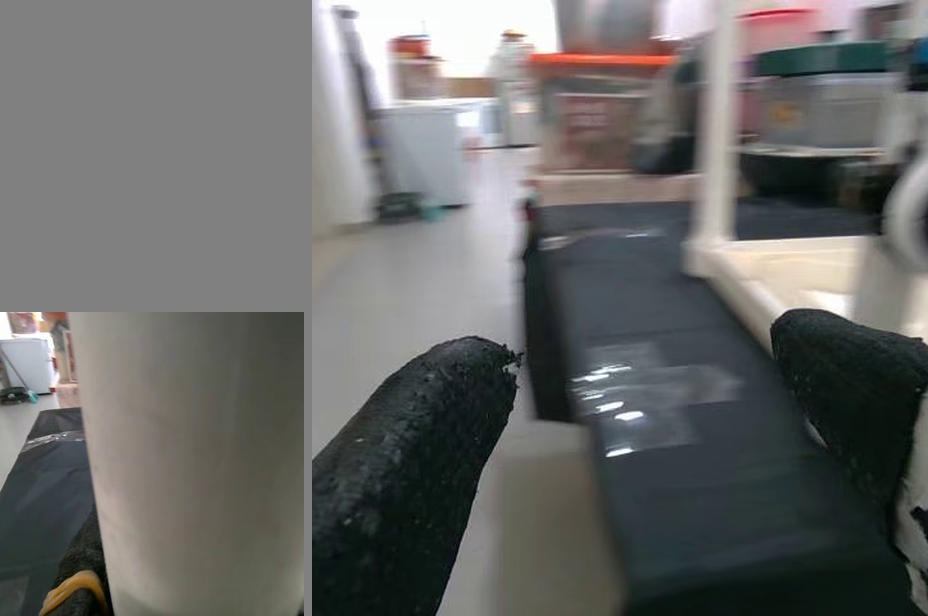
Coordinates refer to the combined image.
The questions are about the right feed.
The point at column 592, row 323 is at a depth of 0.521 meters.
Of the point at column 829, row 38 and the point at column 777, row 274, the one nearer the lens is the point at column 777, row 274.
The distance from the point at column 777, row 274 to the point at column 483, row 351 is 0.484 meters.
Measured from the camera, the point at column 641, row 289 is 0.598 meters away.
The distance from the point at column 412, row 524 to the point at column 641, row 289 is 0.536 meters.
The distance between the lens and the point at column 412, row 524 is 0.066 meters.
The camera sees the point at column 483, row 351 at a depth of 0.092 meters.
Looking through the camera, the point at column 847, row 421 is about 0.080 meters away.
